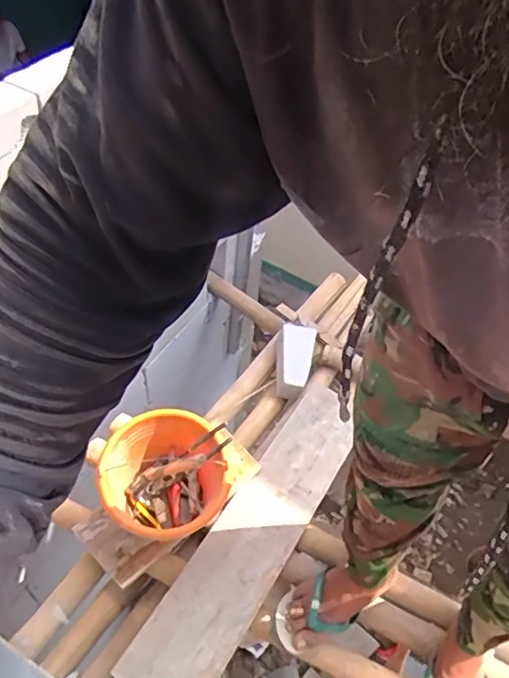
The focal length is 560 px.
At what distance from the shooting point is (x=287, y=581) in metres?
1.151

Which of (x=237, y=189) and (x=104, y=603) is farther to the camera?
(x=104, y=603)

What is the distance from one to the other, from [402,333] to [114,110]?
451 millimetres

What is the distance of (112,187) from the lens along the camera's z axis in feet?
0.997

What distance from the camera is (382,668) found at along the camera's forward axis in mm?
1073

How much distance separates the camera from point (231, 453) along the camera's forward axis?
129.1 cm

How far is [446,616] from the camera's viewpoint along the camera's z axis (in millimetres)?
1135

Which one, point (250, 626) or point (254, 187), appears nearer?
point (254, 187)

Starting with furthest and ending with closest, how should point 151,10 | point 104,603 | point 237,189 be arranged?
point 104,603, point 237,189, point 151,10

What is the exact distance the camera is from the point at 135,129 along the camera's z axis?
0.290 metres

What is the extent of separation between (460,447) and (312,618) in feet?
1.850

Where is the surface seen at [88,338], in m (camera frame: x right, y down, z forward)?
(-0.104, 0.000, 0.350)

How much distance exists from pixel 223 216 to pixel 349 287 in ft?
5.231

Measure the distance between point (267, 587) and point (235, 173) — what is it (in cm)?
100.2

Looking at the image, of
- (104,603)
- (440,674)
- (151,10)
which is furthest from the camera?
(104,603)

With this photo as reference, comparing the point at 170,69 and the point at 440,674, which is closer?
the point at 170,69

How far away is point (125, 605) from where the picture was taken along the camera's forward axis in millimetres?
1165

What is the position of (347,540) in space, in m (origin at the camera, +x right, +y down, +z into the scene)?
(0.182, 0.395, 1.080)

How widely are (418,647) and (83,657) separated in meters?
0.674

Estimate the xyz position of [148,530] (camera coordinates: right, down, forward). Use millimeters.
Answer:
(-201, 362, 1040)

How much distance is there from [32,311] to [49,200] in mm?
65

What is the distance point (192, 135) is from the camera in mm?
293

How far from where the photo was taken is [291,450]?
53.13 inches
